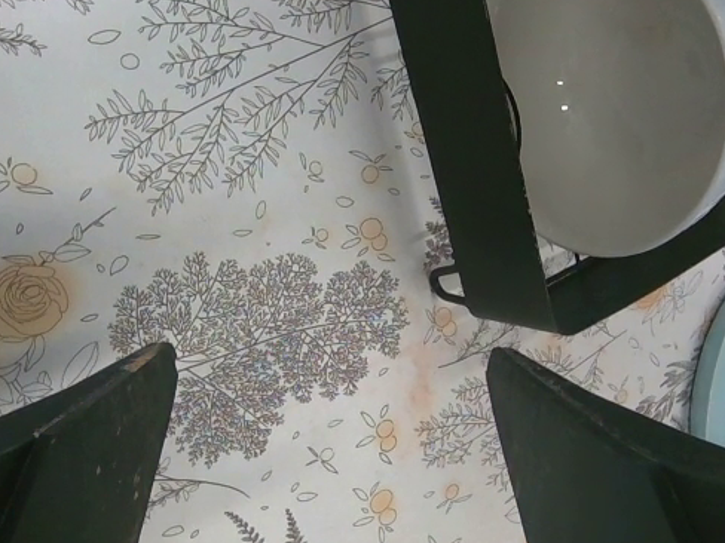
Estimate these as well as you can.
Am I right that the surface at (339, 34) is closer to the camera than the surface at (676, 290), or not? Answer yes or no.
Yes.
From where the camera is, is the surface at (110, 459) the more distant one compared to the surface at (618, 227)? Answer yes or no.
No.
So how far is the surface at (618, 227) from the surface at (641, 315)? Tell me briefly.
roughly 6 inches
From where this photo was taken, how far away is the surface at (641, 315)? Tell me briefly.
Roughly 14 inches from the viewpoint.
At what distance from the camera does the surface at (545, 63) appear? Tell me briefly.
10 inches, roughly.
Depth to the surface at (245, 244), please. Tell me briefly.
Around 9 inches.
